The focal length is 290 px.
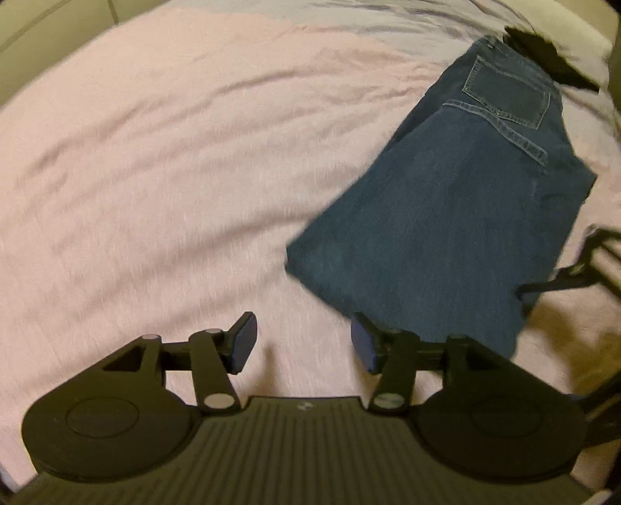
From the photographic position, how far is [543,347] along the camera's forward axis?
18.3cm

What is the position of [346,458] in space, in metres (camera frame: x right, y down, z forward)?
(0.007, 0.039, 0.046)

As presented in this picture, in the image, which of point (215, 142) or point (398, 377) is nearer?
point (398, 377)

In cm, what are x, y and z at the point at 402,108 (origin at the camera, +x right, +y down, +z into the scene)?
(11.5, -18.6, 31.6)

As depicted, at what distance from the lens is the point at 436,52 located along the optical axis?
15.17 inches

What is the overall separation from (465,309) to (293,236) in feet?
0.490

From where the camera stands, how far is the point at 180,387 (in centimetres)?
17.7

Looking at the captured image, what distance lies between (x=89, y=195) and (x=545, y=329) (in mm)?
474

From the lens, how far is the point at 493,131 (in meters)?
0.265

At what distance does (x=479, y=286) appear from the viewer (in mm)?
201

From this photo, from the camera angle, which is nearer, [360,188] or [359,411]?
[359,411]

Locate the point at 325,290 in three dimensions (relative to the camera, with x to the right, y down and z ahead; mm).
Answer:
(11, 25, 215)

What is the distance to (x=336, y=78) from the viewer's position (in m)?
0.332

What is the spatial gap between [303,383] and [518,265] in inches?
8.06

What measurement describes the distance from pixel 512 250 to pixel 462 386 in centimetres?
20.7

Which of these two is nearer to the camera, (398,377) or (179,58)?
(398,377)

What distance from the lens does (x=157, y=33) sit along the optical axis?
0.421m

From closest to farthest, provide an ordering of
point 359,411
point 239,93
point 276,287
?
point 359,411
point 276,287
point 239,93

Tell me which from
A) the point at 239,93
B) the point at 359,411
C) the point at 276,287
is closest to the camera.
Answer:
the point at 359,411

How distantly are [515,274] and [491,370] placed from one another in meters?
0.184

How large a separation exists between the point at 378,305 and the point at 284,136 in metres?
0.196

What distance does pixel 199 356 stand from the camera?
0.083 m

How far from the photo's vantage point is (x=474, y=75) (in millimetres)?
336
